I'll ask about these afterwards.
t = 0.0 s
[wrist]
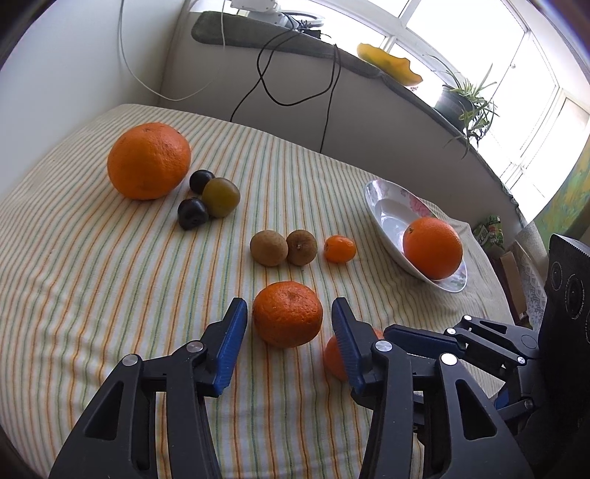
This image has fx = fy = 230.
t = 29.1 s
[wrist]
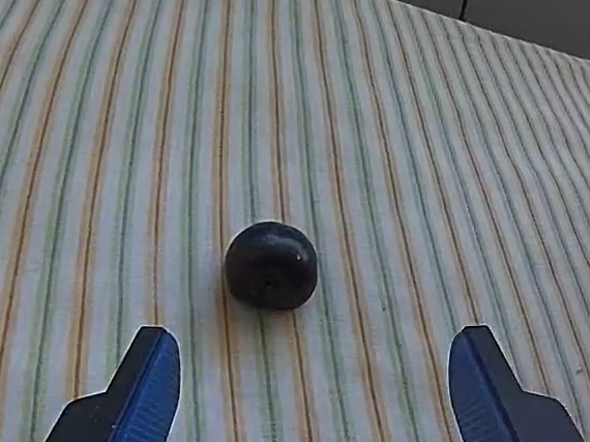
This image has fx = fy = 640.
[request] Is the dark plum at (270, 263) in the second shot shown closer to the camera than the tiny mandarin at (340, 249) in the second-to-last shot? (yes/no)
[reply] yes
